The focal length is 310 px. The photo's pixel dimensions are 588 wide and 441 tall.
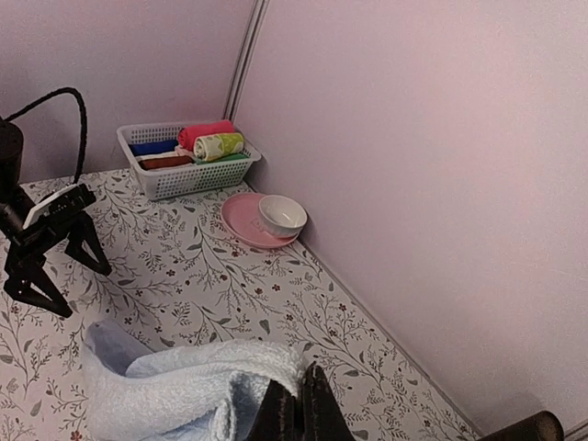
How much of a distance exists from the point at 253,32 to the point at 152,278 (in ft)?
2.308

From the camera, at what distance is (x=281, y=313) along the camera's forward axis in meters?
0.578

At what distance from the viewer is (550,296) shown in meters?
0.369

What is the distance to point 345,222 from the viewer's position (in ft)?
2.214

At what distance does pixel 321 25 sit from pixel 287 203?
435 mm

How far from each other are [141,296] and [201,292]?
114 millimetres

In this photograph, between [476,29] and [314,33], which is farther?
[314,33]

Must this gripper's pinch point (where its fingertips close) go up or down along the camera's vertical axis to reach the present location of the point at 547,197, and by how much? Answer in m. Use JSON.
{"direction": "up", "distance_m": 0.083}

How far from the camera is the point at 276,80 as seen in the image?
2.500 ft

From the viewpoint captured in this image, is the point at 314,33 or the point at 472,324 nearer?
the point at 472,324

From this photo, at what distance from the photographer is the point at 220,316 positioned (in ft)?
1.732

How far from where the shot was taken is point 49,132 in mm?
619

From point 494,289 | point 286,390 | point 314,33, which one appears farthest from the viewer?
point 314,33

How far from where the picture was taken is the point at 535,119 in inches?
13.89

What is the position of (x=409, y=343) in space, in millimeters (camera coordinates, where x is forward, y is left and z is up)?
(590, -237, -260)

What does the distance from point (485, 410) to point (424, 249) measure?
36.2cm

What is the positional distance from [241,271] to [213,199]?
0.245 metres

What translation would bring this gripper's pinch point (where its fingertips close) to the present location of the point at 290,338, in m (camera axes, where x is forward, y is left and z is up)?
(0.445, 0.010, -0.165)

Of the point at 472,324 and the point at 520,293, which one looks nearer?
the point at 520,293

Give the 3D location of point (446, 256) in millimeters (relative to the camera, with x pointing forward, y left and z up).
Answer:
(510, -267, -68)

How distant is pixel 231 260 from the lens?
25.37 inches

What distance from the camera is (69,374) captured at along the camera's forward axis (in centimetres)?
34.0

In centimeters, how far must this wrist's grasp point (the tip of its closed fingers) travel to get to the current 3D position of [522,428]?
44.0

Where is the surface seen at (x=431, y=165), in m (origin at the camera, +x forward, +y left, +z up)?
(0.504, -0.235, 0.091)

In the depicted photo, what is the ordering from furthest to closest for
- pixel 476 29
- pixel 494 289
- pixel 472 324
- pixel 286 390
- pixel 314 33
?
pixel 314 33, pixel 472 324, pixel 494 289, pixel 476 29, pixel 286 390

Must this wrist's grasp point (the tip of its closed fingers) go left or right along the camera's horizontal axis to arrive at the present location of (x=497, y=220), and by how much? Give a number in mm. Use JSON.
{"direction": "right", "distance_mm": 320}

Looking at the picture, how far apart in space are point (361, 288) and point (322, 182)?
25.4 centimetres
